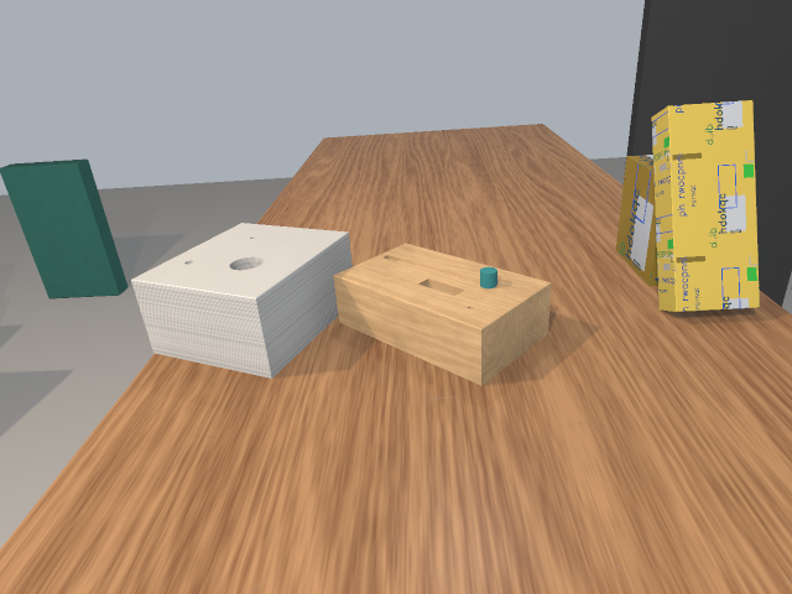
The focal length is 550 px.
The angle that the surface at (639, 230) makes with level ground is 90 degrees.
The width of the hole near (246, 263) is 2.6 cm.
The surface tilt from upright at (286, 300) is 0 degrees.
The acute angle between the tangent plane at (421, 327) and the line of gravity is 0 degrees.
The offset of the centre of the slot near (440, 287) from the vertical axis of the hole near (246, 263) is 15.0 cm.
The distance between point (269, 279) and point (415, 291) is 10.7 cm.
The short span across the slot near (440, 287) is 1.2 cm.
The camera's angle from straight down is 64 degrees.
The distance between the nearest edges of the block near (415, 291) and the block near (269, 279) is 0.7 cm.
